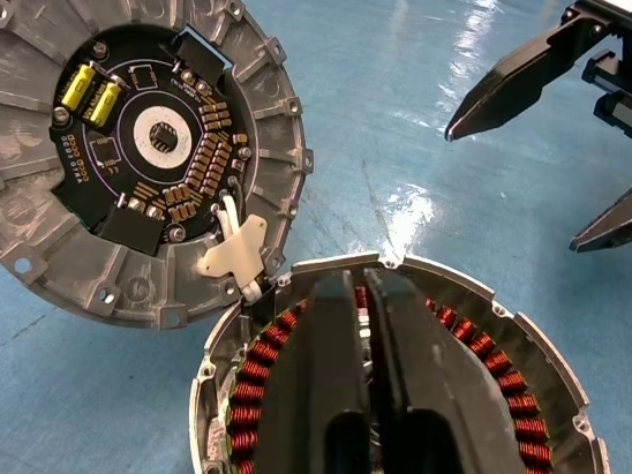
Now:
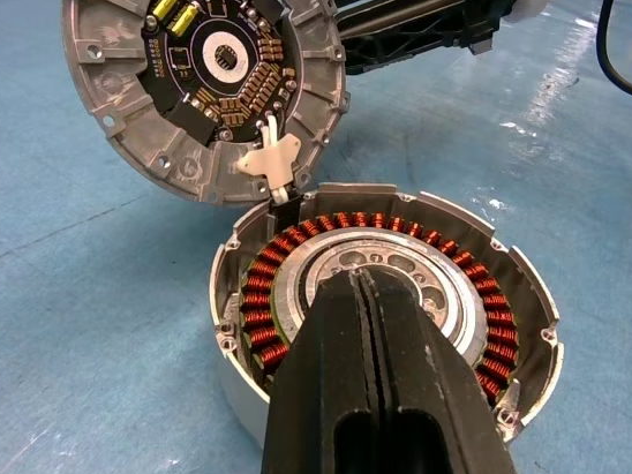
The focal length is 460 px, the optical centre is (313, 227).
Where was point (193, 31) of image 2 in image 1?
[118, 114]
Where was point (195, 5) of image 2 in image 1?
[116, 80]
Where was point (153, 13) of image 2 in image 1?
[63, 102]
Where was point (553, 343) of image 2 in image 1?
[589, 435]
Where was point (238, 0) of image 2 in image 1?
[168, 63]
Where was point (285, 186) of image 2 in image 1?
[256, 278]
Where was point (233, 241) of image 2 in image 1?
[206, 366]
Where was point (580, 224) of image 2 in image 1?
[554, 241]
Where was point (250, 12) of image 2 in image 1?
[185, 75]
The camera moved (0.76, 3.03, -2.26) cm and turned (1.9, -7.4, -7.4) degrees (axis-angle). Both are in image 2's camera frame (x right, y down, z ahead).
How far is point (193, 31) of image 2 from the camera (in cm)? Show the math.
Same point in image 1: (118, 114)
Lens distortion: small
With the camera's turn undone = (118, 114) rotated by (-1.9, 7.4, 7.4) degrees = (200, 115)
Shift in y = 115 - 31 = 84 px
Pixels from centre = 115 - 227 = -112 px
Depth = (focal length * move down - pixels from centre * move ahead) / shift = (460 * 3.03 - (-112) * (-2.26)) / 84 = (1393.8 - 253.12) / 84 = 1140.68 / 84 = 13.6 cm
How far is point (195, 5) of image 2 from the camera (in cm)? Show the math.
Same point in image 1: (116, 80)
Lens distortion: small
With the camera's turn undone = (116, 80) rotated by (-1.9, 7.4, 7.4) degrees = (203, 83)
Shift in y = 83 - 5 = 78 px
Pixels from centre = 83 - 227 = -144 px
Depth = (focal length * move down - pixels from centre * move ahead) / shift = (460 * 3.03 - (-144) * (-2.26)) / 78 = (1393.8 - 325.44) / 78 = 1068.36 / 78 = 13.7 cm
